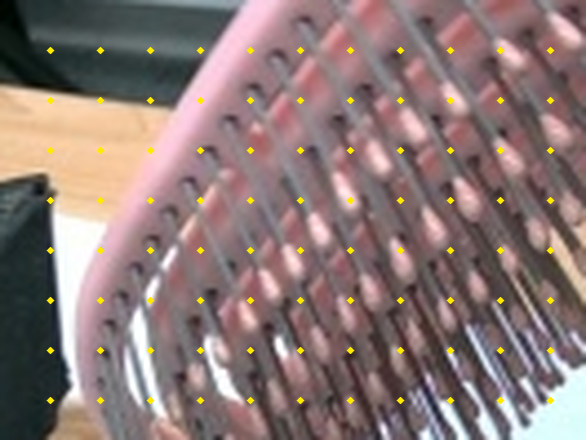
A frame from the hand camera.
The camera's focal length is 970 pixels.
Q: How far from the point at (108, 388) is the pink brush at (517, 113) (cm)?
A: 5.2 cm.
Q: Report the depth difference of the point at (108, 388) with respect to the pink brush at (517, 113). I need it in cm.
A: 2.4 cm.
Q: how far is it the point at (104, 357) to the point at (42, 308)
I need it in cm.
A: 0.8 cm.
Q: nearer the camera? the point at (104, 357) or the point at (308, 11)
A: The point at (308, 11).
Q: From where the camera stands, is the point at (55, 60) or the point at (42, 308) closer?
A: The point at (42, 308).
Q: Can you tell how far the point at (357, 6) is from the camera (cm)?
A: 7.5 cm.
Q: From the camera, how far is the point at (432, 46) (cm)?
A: 7.5 cm.
